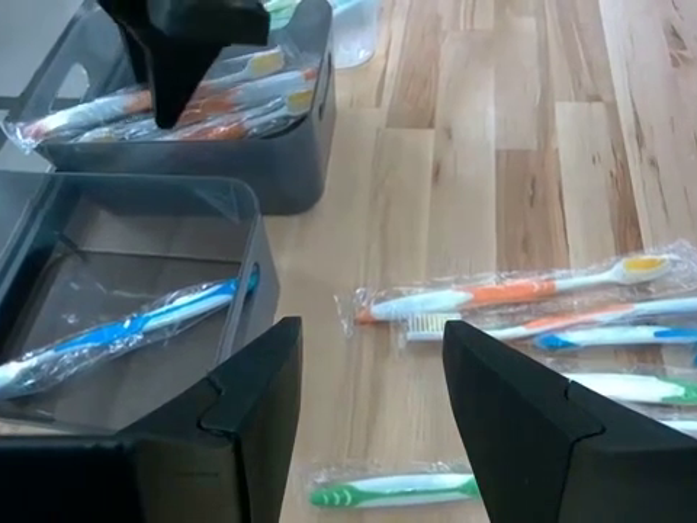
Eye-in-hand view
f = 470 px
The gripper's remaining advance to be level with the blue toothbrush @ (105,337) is 0.156 meters.
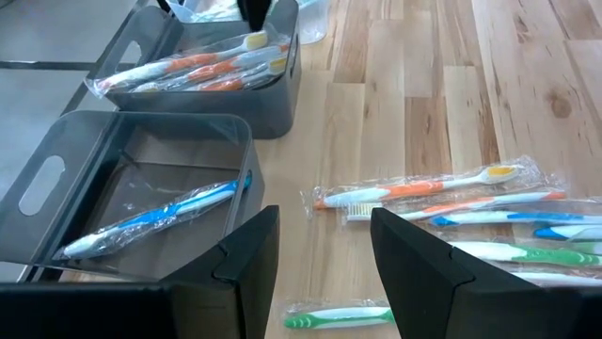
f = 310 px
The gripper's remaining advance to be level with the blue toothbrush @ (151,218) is 0.156 meters.
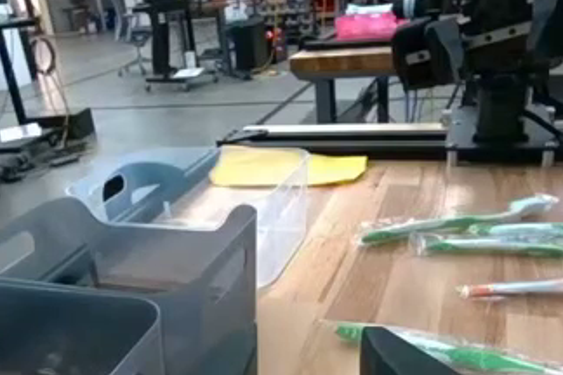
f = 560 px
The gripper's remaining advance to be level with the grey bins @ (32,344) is 0.243 meters.
